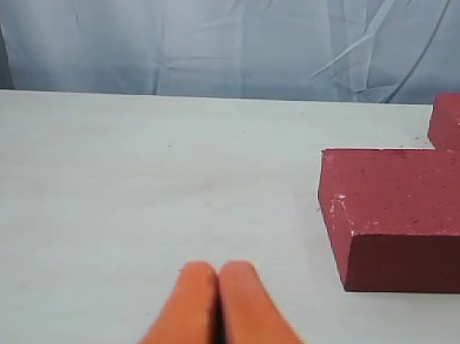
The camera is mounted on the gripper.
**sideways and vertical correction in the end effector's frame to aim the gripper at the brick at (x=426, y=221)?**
14.5 centimeters right, 11.1 centimeters down

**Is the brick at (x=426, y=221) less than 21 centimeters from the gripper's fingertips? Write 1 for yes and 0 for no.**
0

